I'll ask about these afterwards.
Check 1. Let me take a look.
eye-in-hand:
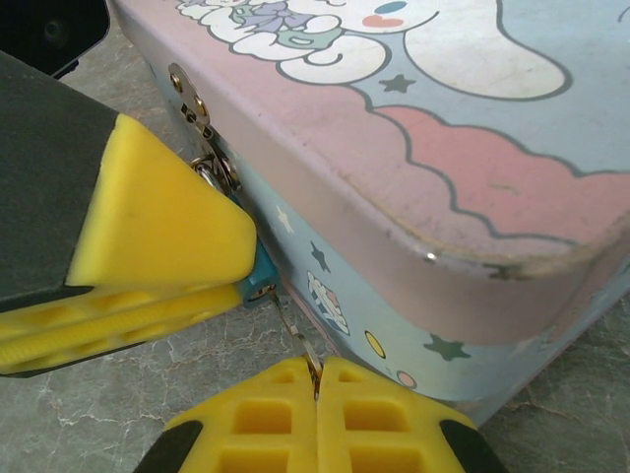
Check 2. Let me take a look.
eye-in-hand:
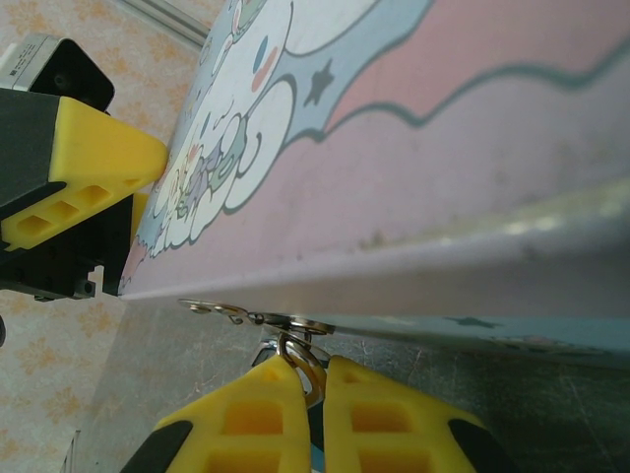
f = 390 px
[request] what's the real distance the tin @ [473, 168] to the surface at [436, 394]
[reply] 0.092 m
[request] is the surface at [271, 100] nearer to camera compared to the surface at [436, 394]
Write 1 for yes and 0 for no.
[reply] 1
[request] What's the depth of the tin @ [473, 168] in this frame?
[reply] 0.029 m
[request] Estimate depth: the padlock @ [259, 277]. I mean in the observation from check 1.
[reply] 0.094 m
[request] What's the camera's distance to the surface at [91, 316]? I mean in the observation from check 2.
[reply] 0.645 m
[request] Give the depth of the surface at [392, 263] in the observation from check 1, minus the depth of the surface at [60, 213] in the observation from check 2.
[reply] -0.089 m
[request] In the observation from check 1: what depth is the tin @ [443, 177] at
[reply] 0.052 m
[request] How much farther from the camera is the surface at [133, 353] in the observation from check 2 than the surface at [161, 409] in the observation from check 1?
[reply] 0.292 m
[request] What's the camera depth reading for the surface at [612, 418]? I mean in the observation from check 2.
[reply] 0.072 m
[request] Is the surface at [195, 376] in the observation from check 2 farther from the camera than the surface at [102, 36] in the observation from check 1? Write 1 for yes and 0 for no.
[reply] 1
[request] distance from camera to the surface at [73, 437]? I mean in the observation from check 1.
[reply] 0.171 m
